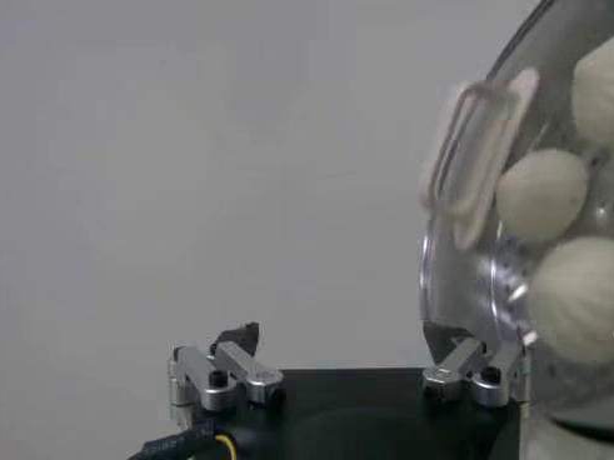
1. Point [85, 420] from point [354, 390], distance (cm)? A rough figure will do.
57 cm
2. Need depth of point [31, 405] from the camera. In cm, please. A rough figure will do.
57 cm
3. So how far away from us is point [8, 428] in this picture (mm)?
574 mm
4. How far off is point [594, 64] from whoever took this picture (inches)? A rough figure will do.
10 in
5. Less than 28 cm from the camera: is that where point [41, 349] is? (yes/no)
no
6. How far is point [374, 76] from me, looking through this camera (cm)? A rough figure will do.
57 cm
